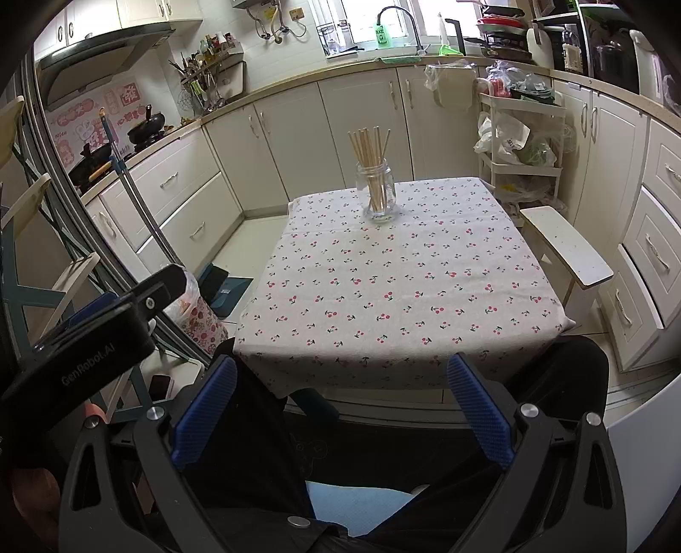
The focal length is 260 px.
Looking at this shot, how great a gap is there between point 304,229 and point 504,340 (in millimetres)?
474

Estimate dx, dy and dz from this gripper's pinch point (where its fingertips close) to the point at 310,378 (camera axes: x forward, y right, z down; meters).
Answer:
(0.258, -0.052, 0.109)

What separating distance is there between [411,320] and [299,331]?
0.542 ft

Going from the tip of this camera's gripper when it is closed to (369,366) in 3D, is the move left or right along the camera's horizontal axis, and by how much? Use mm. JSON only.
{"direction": "right", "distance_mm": 35}

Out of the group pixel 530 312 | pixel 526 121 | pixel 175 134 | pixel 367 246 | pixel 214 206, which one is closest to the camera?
pixel 530 312

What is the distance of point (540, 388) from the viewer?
0.834ft

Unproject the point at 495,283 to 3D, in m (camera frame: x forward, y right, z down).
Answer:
(0.359, 0.239, -0.003)

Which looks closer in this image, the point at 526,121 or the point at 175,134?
the point at 526,121

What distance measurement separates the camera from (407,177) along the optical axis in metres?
1.253

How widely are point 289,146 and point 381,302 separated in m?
1.207

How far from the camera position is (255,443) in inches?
11.62

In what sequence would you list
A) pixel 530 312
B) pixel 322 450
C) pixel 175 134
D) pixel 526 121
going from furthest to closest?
1. pixel 175 134
2. pixel 526 121
3. pixel 322 450
4. pixel 530 312

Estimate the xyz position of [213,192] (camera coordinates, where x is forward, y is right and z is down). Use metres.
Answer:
(1.372, -0.782, -0.557)

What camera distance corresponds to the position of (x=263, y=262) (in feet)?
4.284

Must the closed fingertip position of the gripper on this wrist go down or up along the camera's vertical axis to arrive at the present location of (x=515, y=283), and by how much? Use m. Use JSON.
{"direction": "up", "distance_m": 0.040}

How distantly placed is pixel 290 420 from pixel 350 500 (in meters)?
0.490

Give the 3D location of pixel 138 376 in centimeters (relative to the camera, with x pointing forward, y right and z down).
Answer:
(32.9, -35.3, 15.7)

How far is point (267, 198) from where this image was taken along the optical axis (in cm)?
154.5

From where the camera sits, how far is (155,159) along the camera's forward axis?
3.060 feet

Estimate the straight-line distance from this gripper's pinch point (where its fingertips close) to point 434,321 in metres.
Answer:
0.249

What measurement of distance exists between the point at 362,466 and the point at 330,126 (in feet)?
4.569

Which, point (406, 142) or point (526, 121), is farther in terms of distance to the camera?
point (406, 142)

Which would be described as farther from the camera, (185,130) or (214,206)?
(214,206)

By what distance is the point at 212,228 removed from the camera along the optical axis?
4.585 ft

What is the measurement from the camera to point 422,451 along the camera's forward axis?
56.3cm

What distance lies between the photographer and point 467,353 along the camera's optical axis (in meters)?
0.300

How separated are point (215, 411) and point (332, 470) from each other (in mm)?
672
